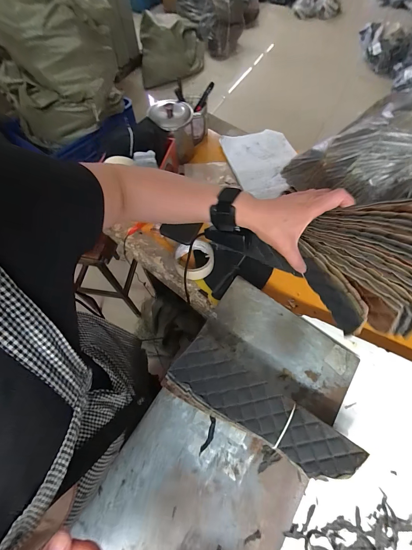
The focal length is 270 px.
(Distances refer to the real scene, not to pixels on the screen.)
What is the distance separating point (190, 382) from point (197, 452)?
113mm

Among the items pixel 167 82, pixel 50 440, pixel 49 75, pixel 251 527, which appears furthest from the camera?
pixel 167 82

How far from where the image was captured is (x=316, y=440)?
35.1cm

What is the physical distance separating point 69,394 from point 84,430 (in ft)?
0.384

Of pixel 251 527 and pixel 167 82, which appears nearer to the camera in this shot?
pixel 251 527

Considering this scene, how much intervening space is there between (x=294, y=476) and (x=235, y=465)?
3.33 inches

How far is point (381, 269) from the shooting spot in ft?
0.923

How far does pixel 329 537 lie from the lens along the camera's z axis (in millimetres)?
352

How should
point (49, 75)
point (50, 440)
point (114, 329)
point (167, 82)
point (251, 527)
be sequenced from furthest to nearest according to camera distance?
point (167, 82), point (49, 75), point (114, 329), point (251, 527), point (50, 440)

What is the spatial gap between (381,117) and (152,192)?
456mm

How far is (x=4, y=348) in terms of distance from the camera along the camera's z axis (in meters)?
0.188

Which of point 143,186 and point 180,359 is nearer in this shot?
point 143,186

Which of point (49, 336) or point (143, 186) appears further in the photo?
point (143, 186)

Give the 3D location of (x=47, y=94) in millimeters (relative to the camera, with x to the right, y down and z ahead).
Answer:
(-693, -787, 1157)

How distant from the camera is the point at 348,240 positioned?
31.9 cm

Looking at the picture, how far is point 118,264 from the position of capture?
143.6cm

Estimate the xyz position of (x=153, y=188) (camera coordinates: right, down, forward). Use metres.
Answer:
(-0.072, -0.118, 0.363)

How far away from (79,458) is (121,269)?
43.17 inches

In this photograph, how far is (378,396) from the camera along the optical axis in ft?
1.395

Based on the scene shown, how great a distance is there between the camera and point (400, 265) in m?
0.273

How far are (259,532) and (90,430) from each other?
0.267 m

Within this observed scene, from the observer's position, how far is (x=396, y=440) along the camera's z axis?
0.400 meters

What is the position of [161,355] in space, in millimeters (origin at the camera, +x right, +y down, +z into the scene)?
(-197, 355, 1163)
